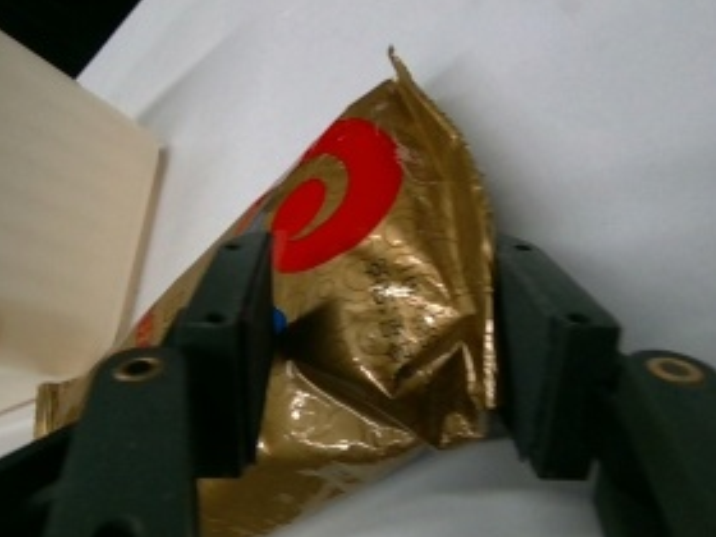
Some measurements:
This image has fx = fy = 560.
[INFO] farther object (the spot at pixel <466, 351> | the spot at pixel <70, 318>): The spot at pixel <70, 318>
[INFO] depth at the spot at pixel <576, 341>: 2.7 in
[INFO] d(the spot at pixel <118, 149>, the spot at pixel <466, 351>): 8.7 in
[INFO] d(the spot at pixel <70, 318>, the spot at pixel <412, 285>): 6.9 in
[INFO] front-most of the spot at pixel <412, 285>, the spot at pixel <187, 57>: The spot at pixel <412, 285>
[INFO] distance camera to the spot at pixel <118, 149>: 9.8 in
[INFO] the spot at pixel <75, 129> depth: 9.2 in
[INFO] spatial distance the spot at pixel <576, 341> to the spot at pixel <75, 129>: 9.2 in
